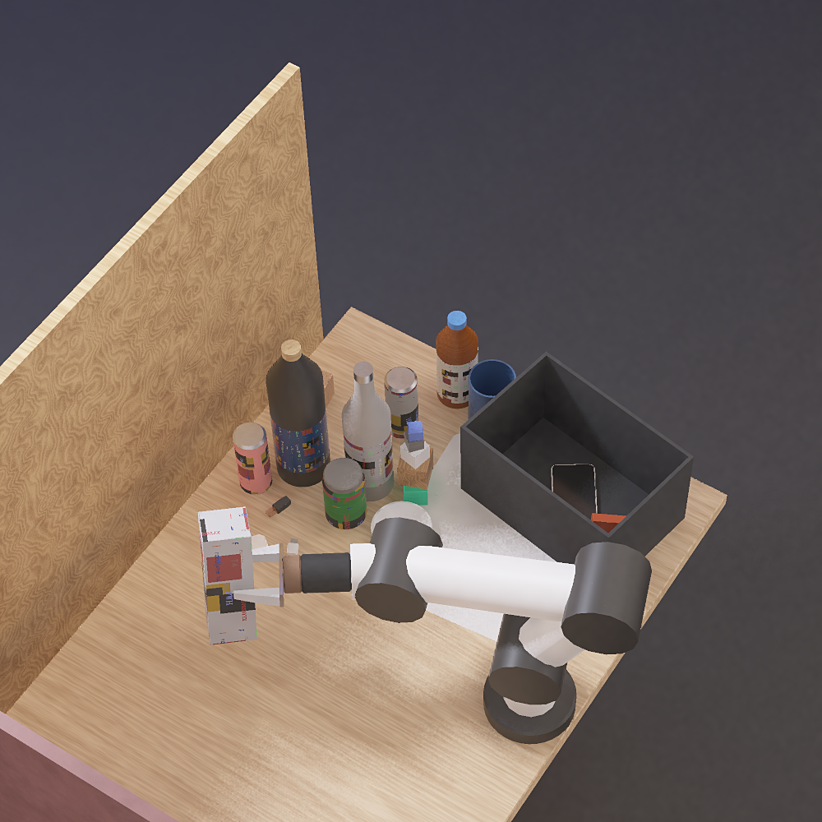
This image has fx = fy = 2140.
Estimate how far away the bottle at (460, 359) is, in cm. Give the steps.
Real size ≈ 6.6 cm
Endpoints: (436, 359), (477, 359)
Size in the image = 477 − 436 = 41 px
Depth = focal length × real size / size in the image = 2140 × 6.6 / 41 = 344.5 cm
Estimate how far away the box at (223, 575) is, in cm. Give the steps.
Real size ≈ 7.0 cm
Endpoints: (203, 577), (252, 574)
Size in the image = √((252 − 203)² + (577 − 574)²) = 49 px
Depth = focal length × real size / size in the image = 2140 × 7.0 / 49 = 305.7 cm
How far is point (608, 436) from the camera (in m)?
3.402
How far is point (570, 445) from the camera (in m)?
3.485
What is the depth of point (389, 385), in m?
3.403
